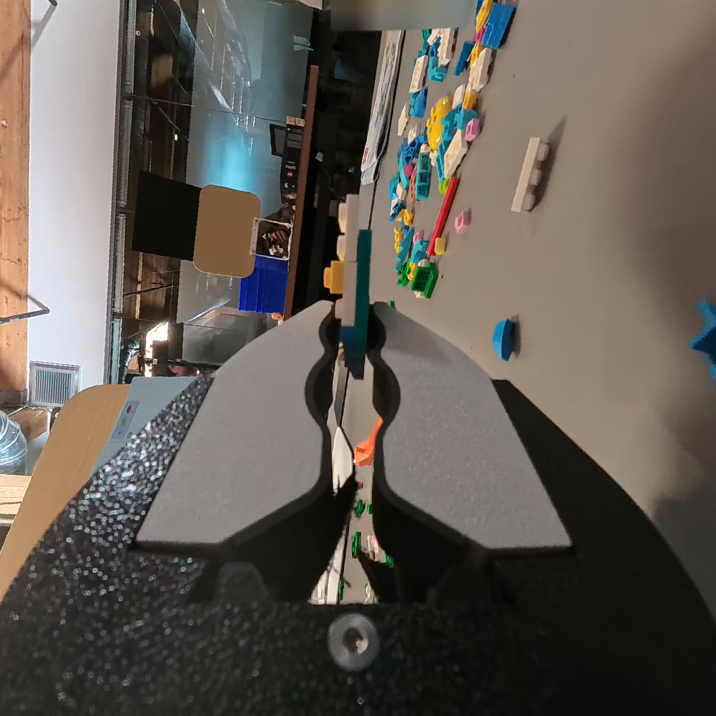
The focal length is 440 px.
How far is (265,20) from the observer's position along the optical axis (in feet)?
11.427

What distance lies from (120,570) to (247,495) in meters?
0.019

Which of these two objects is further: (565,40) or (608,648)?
(565,40)

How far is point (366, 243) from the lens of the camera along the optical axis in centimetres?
10.7

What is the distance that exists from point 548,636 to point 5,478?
142.05 inches

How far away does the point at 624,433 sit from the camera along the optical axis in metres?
0.105

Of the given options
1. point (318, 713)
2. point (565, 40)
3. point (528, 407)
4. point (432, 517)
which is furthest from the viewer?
point (565, 40)

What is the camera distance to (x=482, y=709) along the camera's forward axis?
0.047 meters

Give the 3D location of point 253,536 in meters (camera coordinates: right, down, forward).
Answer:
(-0.016, 0.026, 0.066)

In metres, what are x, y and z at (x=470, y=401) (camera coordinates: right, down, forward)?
(0.023, 0.008, 0.091)

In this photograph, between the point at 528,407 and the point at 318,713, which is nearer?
the point at 318,713

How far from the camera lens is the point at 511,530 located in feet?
0.221

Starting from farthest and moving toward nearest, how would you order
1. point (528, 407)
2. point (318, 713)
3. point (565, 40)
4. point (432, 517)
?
1. point (565, 40)
2. point (528, 407)
3. point (432, 517)
4. point (318, 713)

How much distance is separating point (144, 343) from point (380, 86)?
1506 mm

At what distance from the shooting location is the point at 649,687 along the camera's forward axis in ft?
0.170

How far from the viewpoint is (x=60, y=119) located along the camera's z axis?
339.9 cm

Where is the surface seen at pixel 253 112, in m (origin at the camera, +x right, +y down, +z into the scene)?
(-0.901, -2.126, 3.631)

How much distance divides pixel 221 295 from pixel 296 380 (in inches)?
157.67

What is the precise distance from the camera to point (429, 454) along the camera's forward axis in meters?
0.079

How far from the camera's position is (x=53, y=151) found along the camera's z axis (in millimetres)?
3444

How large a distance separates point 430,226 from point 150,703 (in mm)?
270

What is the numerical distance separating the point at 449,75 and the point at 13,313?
4485 millimetres
